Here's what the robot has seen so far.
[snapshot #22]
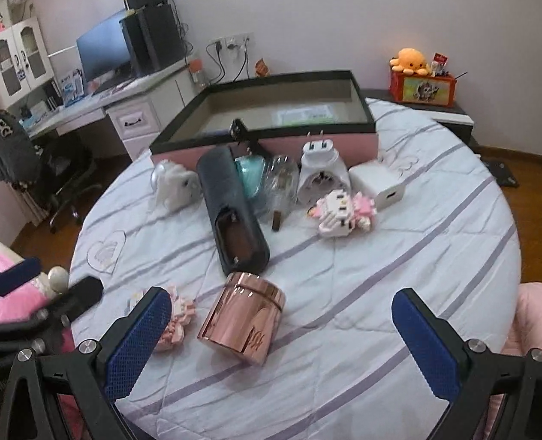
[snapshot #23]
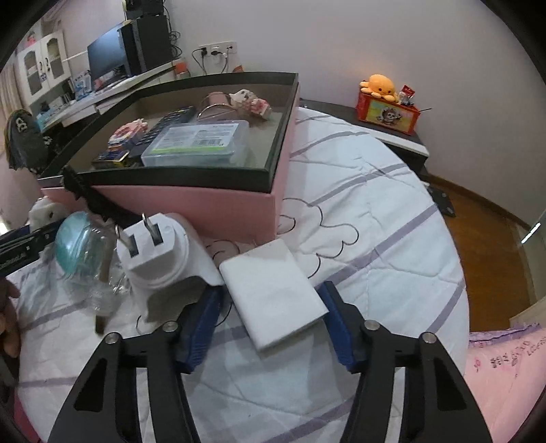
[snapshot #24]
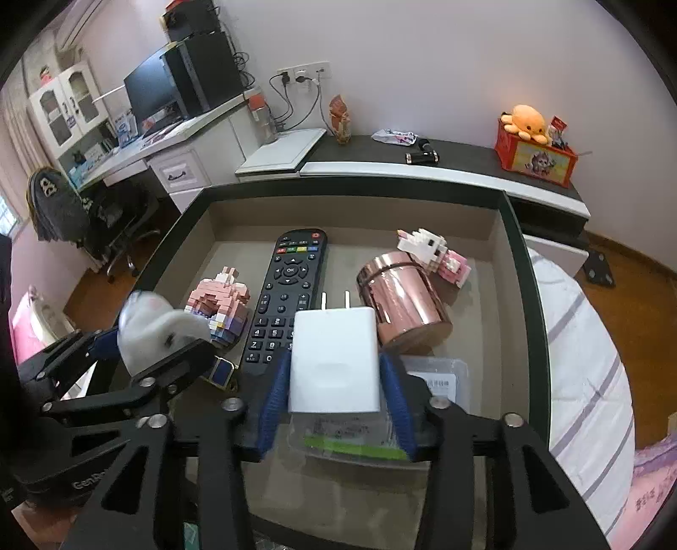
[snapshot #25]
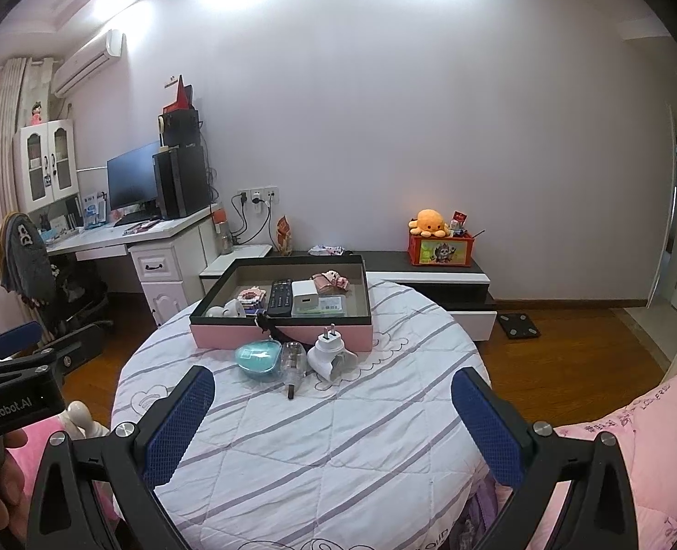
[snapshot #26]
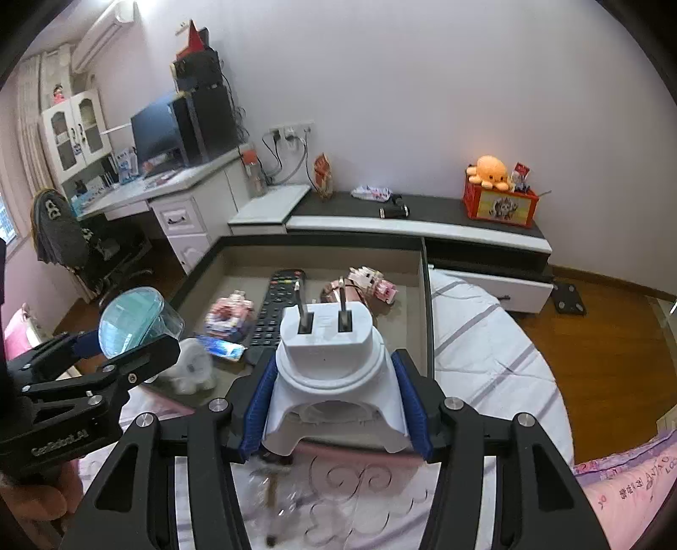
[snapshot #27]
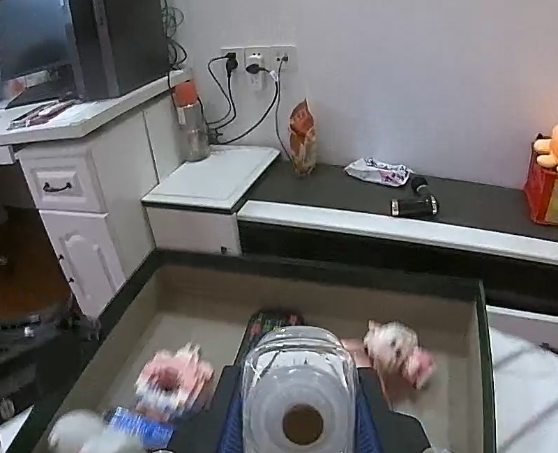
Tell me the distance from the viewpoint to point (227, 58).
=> about 1.322 metres
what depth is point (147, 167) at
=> about 1.256 metres
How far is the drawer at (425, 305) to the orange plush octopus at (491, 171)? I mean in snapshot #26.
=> about 0.978 metres
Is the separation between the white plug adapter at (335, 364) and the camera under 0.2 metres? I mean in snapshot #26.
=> yes
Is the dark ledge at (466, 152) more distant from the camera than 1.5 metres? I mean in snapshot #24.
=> no
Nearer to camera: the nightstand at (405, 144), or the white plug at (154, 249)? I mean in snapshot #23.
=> the white plug
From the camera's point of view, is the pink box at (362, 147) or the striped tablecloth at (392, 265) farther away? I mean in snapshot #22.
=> the pink box
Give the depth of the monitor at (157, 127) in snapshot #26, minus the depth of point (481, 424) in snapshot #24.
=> 0.999 metres
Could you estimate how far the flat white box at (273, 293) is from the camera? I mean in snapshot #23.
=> about 0.101 metres
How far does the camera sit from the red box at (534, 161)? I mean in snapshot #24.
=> about 0.695 metres
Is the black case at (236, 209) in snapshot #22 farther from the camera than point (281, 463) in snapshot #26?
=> yes
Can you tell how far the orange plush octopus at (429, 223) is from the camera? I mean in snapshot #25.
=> about 1.364 metres
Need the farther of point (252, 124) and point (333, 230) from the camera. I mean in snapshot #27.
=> point (252, 124)
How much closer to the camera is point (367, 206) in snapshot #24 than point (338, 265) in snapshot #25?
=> 0.396 metres
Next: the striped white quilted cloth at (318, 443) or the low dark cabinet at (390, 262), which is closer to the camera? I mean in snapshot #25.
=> the striped white quilted cloth
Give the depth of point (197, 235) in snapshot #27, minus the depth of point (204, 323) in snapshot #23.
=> 1.154 metres
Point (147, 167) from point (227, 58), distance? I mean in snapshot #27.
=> about 0.435 metres
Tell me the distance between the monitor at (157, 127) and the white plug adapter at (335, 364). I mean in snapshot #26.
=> about 1.756 metres
